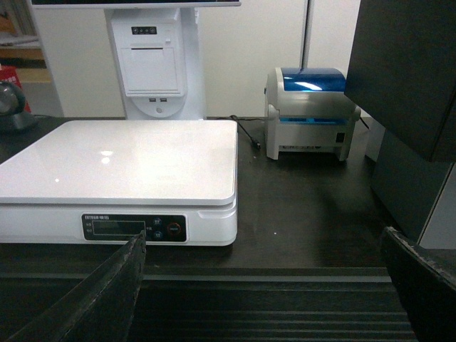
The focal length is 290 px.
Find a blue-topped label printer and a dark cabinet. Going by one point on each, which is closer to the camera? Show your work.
Blue-topped label printer: pixel (311, 110), depth ≈ 55.7 cm
Dark cabinet: pixel (406, 72), depth ≈ 30.2 cm
Depths: 30.2 < 55.7
Answer: dark cabinet
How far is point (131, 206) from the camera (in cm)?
34.9
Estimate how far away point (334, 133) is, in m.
0.581
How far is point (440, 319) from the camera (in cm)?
7.3
